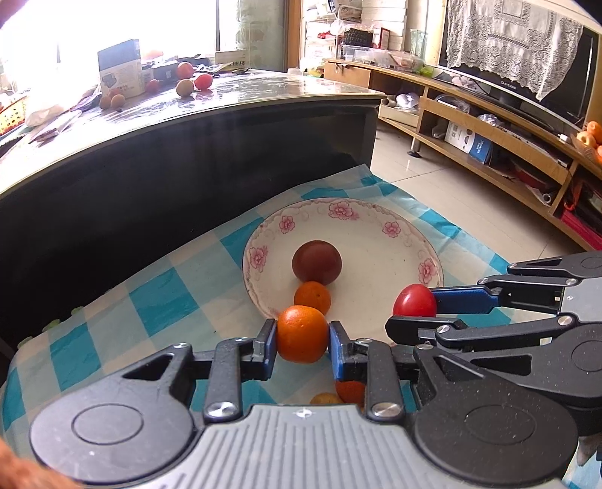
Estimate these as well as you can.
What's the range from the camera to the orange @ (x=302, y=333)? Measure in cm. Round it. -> around 13 cm
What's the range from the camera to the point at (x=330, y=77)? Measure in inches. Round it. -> around 59 in
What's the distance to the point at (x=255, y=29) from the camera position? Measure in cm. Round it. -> around 193 cm
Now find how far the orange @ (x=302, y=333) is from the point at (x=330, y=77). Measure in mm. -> around 1817 mm
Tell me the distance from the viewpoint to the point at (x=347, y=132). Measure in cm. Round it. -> around 34 cm
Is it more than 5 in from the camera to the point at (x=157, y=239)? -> yep
